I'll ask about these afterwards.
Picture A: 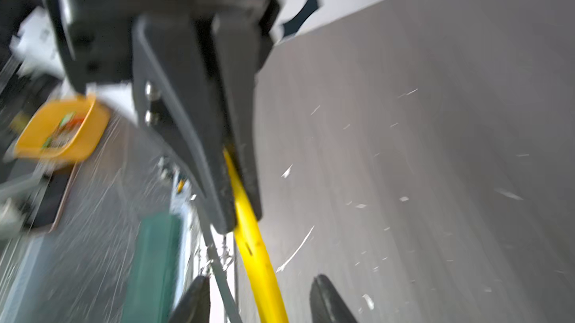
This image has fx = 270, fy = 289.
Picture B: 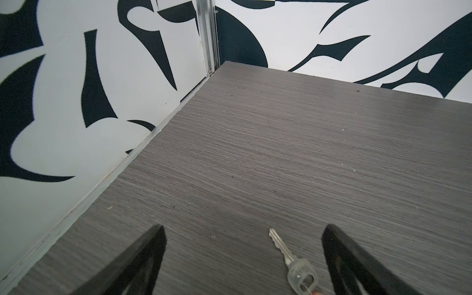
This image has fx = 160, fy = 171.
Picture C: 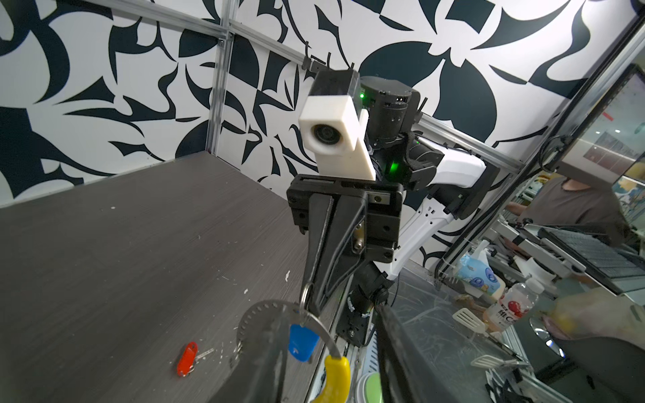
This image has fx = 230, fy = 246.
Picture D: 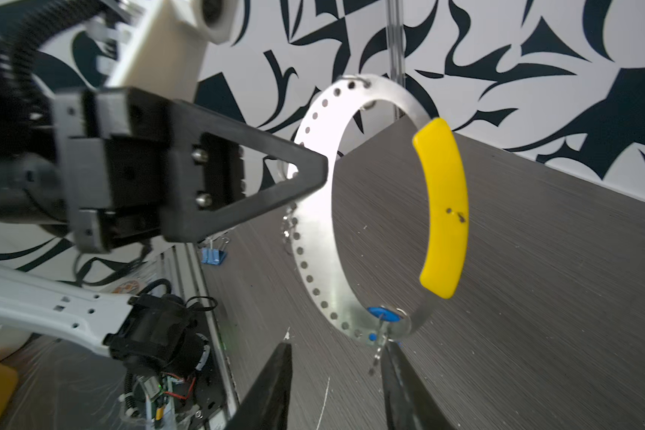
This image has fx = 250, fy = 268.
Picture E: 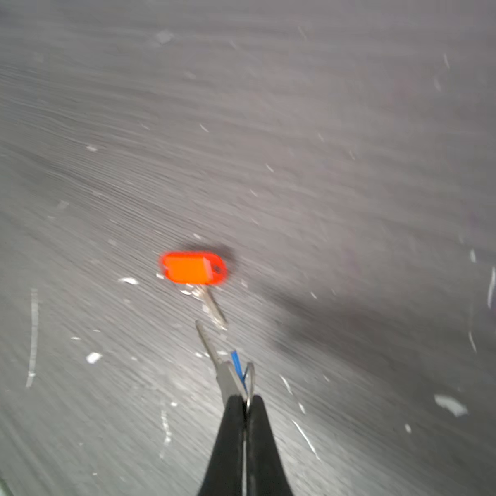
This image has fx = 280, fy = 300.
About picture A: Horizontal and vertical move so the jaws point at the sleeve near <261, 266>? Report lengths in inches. 0.0in to the right and 0.2in up
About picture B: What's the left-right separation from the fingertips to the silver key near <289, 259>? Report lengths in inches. 1.7in to the right
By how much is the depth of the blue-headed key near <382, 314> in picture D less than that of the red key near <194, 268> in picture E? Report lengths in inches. 1.7in
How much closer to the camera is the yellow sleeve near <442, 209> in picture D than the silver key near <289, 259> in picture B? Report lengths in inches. 1.1in
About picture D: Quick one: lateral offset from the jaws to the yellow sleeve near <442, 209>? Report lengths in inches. 2.1in to the right
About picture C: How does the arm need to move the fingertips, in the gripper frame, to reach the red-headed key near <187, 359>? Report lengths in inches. 9.4in to the left, 12.4in down and 6.4in forward
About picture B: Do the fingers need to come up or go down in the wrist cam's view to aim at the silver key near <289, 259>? Down
